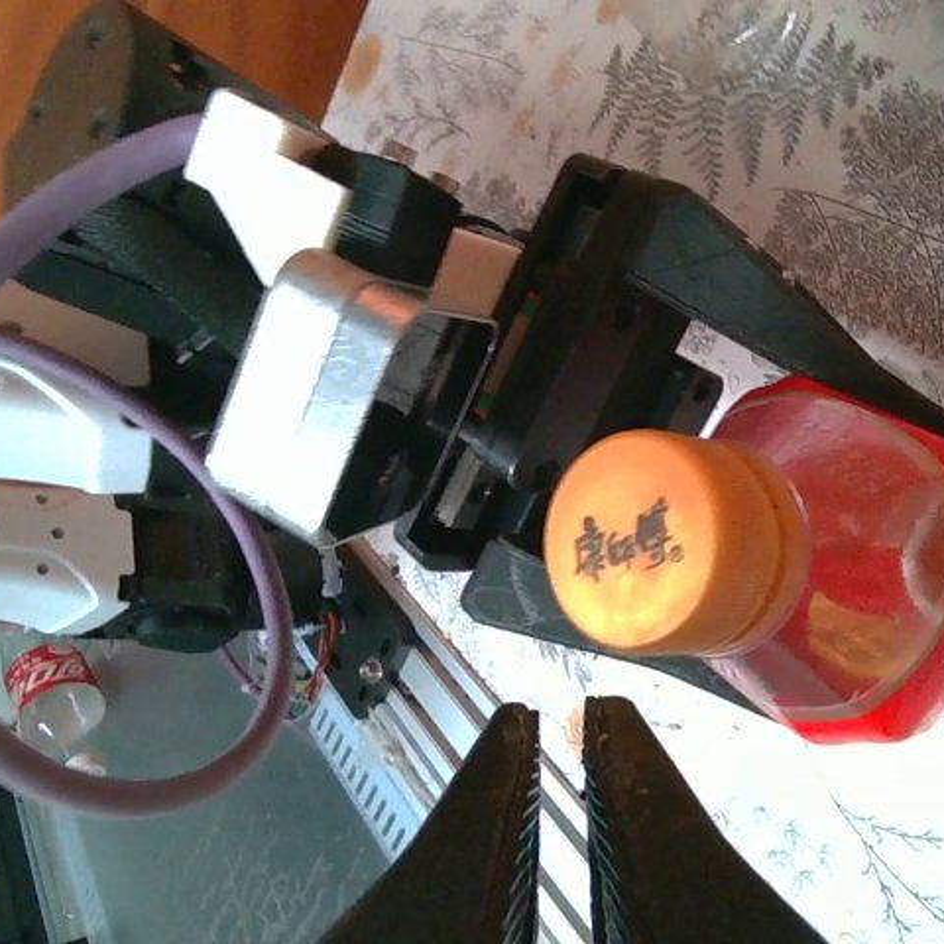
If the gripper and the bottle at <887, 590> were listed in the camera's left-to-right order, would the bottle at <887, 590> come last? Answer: yes
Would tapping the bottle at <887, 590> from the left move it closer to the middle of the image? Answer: no
